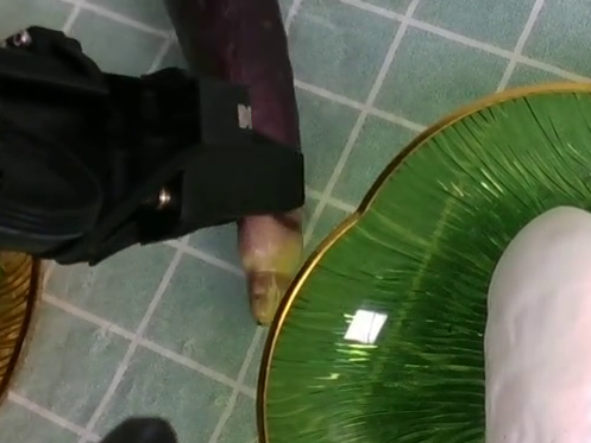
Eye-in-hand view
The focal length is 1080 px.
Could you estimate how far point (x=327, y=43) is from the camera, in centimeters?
About 44.1 centimetres
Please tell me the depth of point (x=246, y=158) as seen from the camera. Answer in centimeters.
About 34.4 centimetres
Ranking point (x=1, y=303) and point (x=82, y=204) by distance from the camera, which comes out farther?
Point (x=1, y=303)
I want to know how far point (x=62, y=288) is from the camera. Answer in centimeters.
About 45.2 centimetres
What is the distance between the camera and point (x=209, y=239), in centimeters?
About 43.4 centimetres
